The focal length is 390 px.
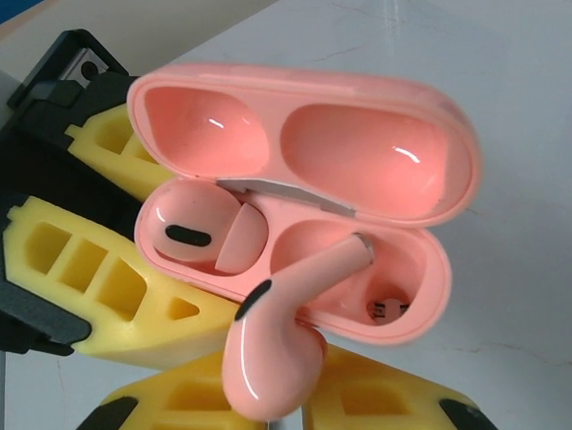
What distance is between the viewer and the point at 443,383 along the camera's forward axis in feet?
0.803

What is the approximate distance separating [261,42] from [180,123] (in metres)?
0.518

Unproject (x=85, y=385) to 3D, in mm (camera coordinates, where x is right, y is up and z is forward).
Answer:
(-166, -141, 314)

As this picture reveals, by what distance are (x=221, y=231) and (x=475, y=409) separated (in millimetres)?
50

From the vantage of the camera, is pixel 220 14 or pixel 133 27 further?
pixel 220 14

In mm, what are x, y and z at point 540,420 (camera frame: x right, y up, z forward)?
(146, -118, 221)

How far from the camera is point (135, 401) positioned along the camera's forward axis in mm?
61

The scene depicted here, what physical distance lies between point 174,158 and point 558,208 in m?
0.311

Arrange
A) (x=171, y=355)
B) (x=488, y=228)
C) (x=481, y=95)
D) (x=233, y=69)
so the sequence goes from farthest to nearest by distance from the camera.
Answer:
1. (x=481, y=95)
2. (x=488, y=228)
3. (x=171, y=355)
4. (x=233, y=69)

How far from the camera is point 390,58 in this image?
441mm

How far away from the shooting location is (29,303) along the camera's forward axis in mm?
82

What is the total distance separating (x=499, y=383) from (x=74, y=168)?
258 mm

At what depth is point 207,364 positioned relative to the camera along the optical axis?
2.94 inches

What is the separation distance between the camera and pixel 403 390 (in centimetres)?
6.7

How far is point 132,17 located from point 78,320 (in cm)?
62.8

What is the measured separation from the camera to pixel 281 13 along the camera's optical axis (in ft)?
1.871

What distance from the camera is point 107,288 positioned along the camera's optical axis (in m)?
0.083

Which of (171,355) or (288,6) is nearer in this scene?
(171,355)

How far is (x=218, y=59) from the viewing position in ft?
1.790

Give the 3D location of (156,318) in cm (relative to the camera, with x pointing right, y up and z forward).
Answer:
(-2.6, -2.1, 7.8)

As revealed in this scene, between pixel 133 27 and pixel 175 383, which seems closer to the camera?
pixel 175 383

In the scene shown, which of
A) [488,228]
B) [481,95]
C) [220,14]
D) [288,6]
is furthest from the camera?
[220,14]

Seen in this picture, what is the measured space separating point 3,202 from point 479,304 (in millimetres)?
274
